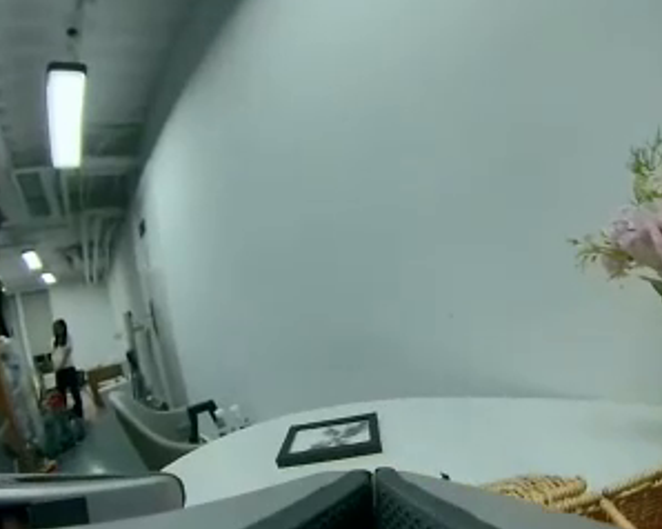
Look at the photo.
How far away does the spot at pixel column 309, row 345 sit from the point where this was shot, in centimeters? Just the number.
103.1
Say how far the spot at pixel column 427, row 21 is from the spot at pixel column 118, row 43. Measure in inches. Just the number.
89.8
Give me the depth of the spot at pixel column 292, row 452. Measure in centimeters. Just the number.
47.7
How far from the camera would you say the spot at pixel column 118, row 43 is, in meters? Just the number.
1.907
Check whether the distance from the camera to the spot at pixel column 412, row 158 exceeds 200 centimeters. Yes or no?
No.
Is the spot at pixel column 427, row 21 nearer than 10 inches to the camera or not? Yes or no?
No.
